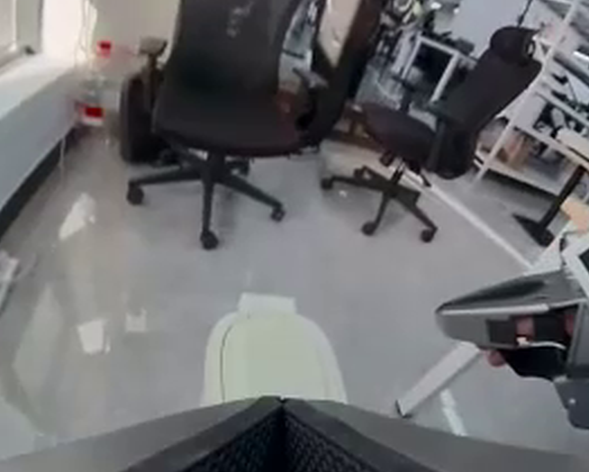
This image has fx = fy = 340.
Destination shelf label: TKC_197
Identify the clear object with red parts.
It looks like a clear plastic bottle with a red cap.
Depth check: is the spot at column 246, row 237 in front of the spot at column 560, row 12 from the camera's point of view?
Yes.
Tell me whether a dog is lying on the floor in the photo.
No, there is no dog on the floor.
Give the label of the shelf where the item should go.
TKC_197
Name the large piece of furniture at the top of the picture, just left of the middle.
A black office chair.
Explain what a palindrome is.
A palindrome is a word or phrase that reads the same forwards and backwards, such as "level".
